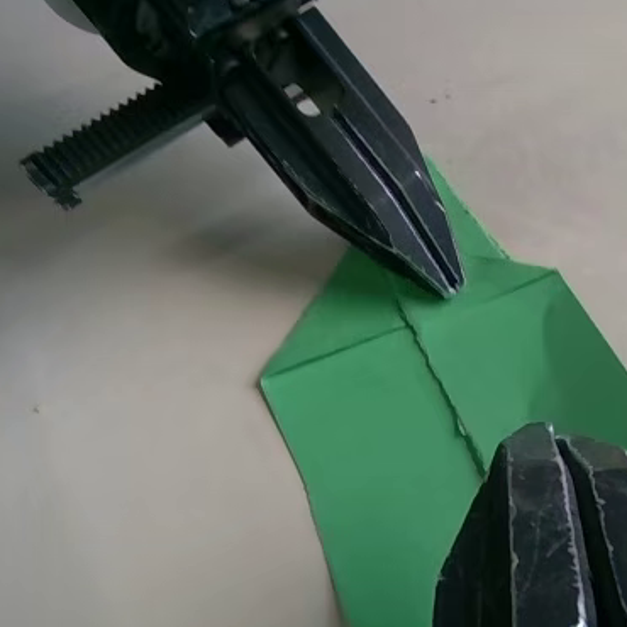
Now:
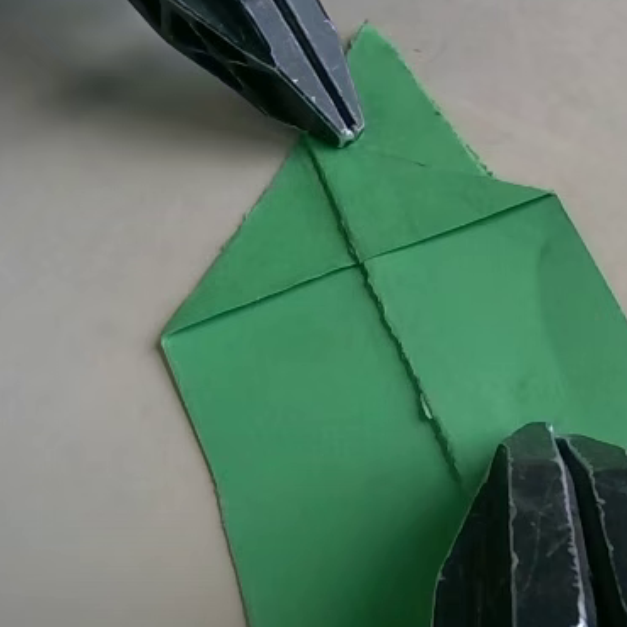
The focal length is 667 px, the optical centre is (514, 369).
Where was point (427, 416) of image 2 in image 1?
[462, 433]
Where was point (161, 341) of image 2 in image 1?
[260, 381]
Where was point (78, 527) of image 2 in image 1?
[202, 513]
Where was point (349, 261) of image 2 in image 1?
[402, 323]
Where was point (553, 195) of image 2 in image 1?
[556, 272]
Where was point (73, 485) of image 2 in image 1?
[197, 483]
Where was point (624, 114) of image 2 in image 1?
[611, 211]
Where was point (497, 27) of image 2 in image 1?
[513, 147]
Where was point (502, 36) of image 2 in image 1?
[516, 153]
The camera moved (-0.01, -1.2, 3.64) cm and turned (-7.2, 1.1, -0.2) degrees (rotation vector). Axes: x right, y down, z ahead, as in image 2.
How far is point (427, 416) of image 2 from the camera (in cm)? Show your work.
Same point in image 1: (462, 433)
Lens distortion: small
Corrected for the turn = (462, 433) rotated by (7.2, -1.1, 0.2) degrees = (449, 349)
Disparity in y = 349 - 416 = -67 px
Pixels from centre = 349 - 369 = -20 px
Depth = (focal length × move down - pixels from centre × move ahead) / disparity = (667 × (-1.2) - (-20) × 3.64) / (-67) = (-800.4 - (-72.8)) / (-67) = -727.6 / (-67) = 10.9 cm
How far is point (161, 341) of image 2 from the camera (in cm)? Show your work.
Same point in image 1: (260, 381)
Lens distortion: small
Corrected for the turn = (260, 381) rotated by (7.2, -1.1, 0.2) degrees = (244, 296)
Disparity in x = 244 - 161 = 83 px
Pixels from centre = 244 - 514 = -270 px
Depth = (focal length × move right - pixels from centre × move ahead) / disparity = (667 × (-0.01) - (-270) × 3.64) / 83 = (-6.67 - (-982.8)) / 83 = 976.13 / 83 = 11.8 cm
